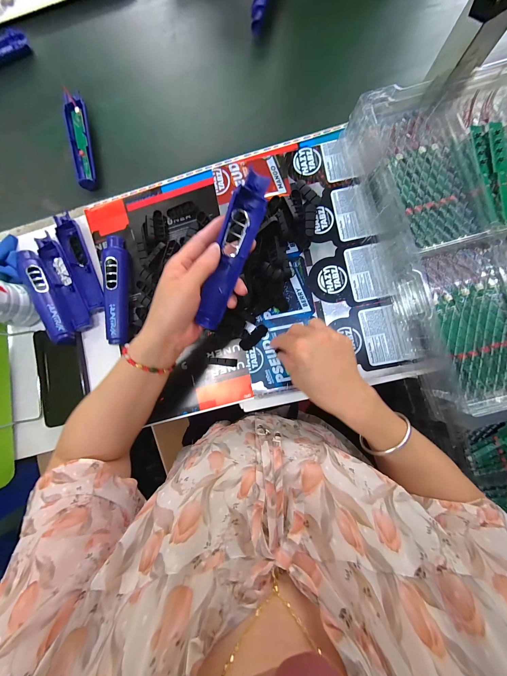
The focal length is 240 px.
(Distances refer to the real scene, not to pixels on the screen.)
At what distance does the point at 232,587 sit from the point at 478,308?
1.282ft

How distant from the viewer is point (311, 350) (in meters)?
0.271

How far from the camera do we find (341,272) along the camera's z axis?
0.370 meters

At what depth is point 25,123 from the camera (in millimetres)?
456

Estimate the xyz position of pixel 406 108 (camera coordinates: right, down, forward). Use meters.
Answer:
(0.206, -0.309, 0.329)

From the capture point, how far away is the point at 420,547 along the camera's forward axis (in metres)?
0.187

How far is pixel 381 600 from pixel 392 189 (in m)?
0.428

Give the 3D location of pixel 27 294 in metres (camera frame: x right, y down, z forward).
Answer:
(-0.359, -0.070, 0.388)

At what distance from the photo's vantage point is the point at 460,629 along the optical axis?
150 millimetres

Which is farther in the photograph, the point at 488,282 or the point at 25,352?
the point at 25,352

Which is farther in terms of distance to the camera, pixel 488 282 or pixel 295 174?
pixel 295 174

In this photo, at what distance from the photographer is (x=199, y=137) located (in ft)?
1.551

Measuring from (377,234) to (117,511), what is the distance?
1.564 ft

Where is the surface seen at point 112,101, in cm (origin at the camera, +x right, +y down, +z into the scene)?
(-26.0, -43.5, 44.8)

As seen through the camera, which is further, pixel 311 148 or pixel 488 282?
pixel 311 148

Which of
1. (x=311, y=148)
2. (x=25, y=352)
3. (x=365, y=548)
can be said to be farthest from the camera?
(x=25, y=352)

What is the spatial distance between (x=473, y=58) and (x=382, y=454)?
501 millimetres

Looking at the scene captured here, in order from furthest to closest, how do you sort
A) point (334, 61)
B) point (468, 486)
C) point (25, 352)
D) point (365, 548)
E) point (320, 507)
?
point (334, 61) → point (25, 352) → point (468, 486) → point (320, 507) → point (365, 548)

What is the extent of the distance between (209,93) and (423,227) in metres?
0.473

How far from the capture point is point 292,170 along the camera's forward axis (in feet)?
1.266

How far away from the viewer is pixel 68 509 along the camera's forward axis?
23.4 centimetres

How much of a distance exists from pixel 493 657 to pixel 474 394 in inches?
9.67

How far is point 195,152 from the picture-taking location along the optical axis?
47.4 centimetres
